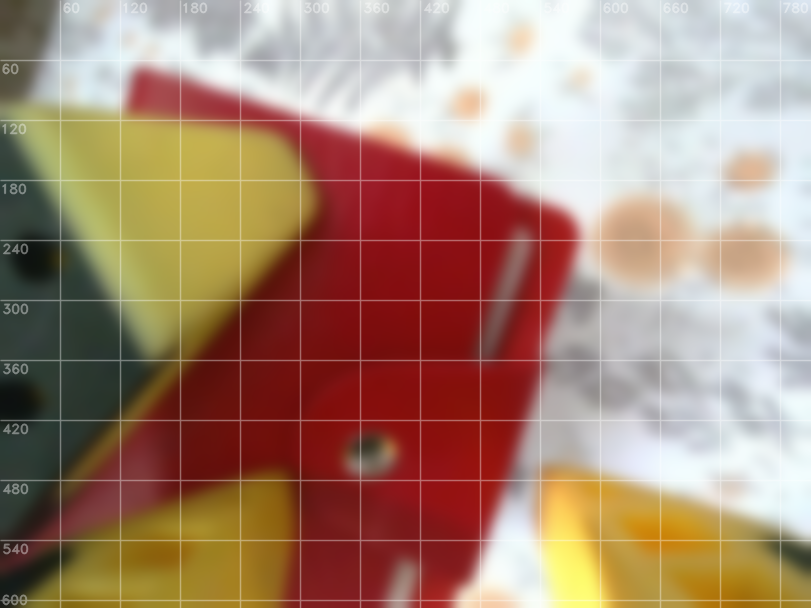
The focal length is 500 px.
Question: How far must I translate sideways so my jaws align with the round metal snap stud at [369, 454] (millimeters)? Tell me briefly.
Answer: Looks like 8mm left.

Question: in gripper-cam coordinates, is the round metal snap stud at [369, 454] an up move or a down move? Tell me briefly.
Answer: Up in the wrist-cam view.

